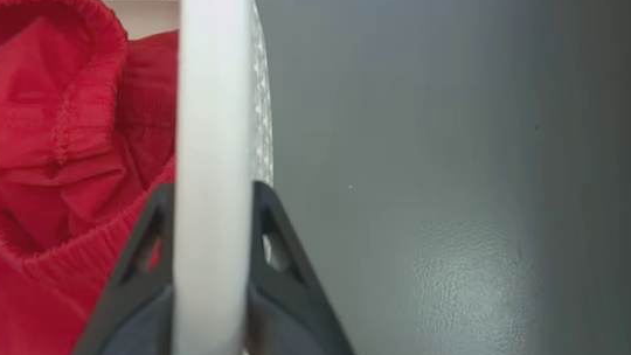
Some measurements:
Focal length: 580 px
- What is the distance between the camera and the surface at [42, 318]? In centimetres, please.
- 18.4cm.
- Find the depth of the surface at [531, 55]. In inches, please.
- 9.9in.
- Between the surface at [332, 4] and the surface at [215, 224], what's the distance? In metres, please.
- 0.203m.
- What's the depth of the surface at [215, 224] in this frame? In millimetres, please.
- 75mm.
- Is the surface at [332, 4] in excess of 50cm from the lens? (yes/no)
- No.
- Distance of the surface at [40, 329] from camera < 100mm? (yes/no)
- No.
